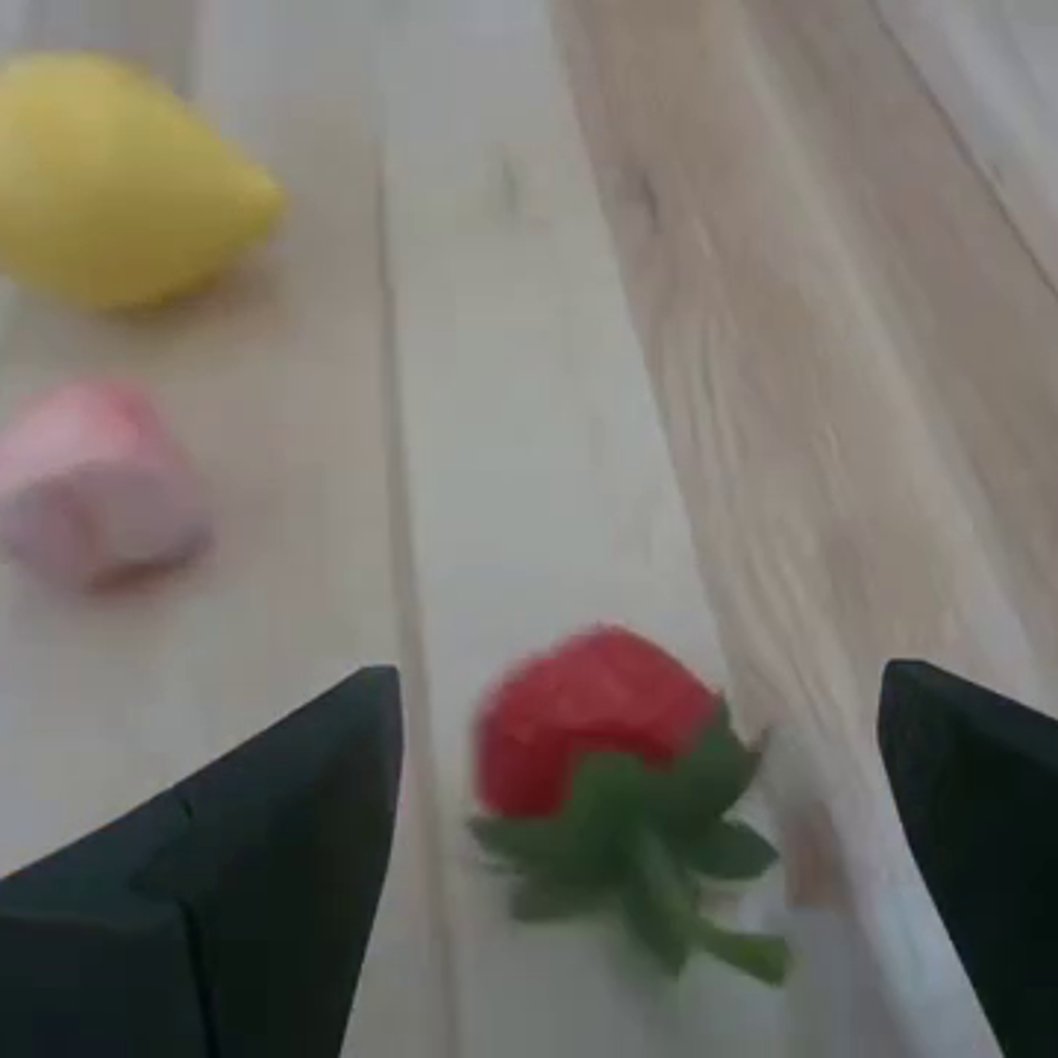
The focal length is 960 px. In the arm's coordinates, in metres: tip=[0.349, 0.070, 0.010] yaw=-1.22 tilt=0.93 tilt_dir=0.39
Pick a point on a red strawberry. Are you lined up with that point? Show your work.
Red strawberry: at (603, 730)
Spot straight below the gripper: (647, 697)
Offset right in the picture: about -0.005 m
Offset up in the picture: about -0.005 m
Picture right, in the arm's axes = (cos(yaw), sin(yaw)) = (cos(-1.22), sin(-1.22)) = (0.344, -0.939)
Picture up, in the arm's axes = (-sin(yaw), cos(yaw)) = (0.939, 0.344)
Move = offset right * picture right + offset up * picture up = -0.005 * (0.344, -0.939) + (-0.005) * (0.939, 0.344) = (-0.006, 0.003) m
Target = tip + move = (0.349, 0.070) + (-0.006, 0.003) = (0.343, 0.073) m
Distance to move = sqrt((-0.006)^2 + 0.003^2) = 0.007 m
Lined up (within 0.02 m)? 0.007 < 0.02, so yes
